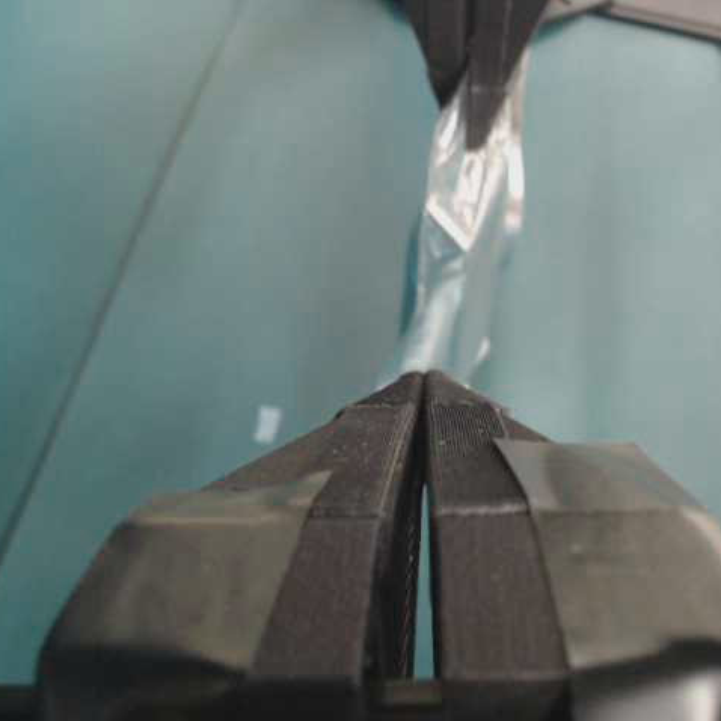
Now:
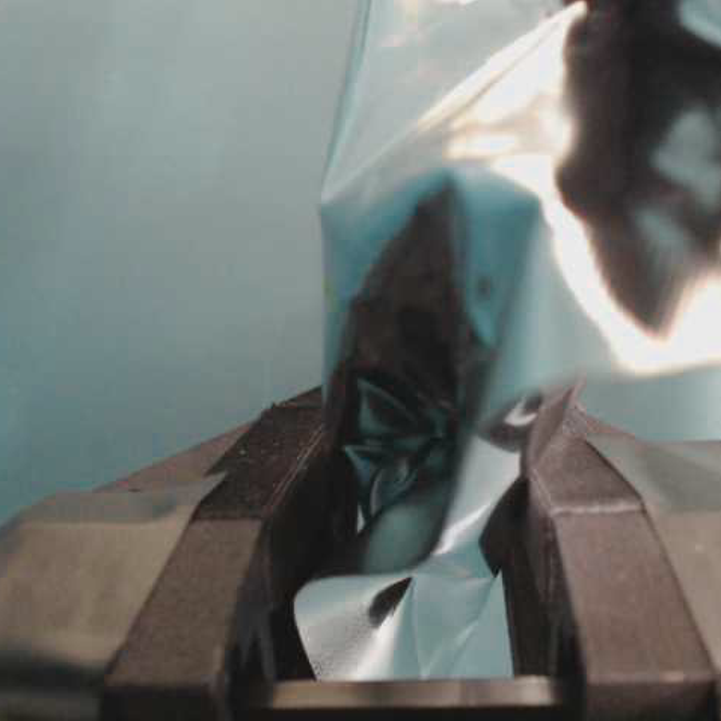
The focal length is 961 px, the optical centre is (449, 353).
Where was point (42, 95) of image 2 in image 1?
[208, 295]
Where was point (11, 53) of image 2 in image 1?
[193, 277]
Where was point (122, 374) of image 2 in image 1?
[245, 406]
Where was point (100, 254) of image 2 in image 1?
[234, 360]
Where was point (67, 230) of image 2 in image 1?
[220, 350]
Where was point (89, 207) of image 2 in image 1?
[229, 341]
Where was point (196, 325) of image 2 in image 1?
[275, 389]
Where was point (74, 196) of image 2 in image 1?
[223, 337]
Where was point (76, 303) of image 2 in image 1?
[225, 378]
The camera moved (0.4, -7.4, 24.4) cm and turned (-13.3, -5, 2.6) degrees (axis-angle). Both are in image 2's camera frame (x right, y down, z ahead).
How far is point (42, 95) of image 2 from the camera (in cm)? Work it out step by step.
Same point in image 1: (208, 295)
Lens distortion: small
With the camera's turn undone = (208, 295) rotated by (13.3, 5, -2.6) degrees = (280, 76)
Disparity in x = 280 − 42 = 238 px
Pixels from centre = 280 − 449 = -169 px
Depth = (focal length × move right − pixels from centre × move ahead) ÷ disparity = (961 × 0.4 − (-169) × 24.4) ÷ 238 = (384.4 − (-4123.6)) ÷ 238 = 4508 ÷ 238 = 18.9 cm
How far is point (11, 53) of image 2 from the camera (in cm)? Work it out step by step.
Same point in image 1: (193, 277)
Lens distortion: small
With the camera's turn undone = (193, 277) rotated by (13.3, 5, -2.6) degrees = (264, 58)
Disparity in x = 264 − 11 = 253 px
Pixels from centre = 264 − 449 = -185 px
Depth = (focal length × move right − pixels from centre × move ahead) ÷ disparity = (961 × 0.4 − (-185) × 24.4) ÷ 253 = (384.4 − (-4514)) ÷ 253 = 4898.4 ÷ 253 = 19.4 cm
